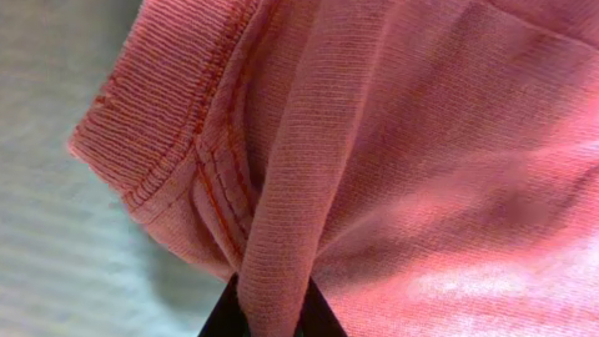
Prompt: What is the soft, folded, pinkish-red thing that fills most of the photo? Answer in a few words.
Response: A piece of cloth

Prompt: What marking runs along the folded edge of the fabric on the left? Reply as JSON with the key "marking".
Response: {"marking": "a line of stitching"}

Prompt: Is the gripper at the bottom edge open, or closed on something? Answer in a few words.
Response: Closed on the fabric

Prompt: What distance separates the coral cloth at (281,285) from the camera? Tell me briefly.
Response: Approximately 7.8 centimeters.

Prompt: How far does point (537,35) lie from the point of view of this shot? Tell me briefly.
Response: About 8.1 centimeters from the camera.

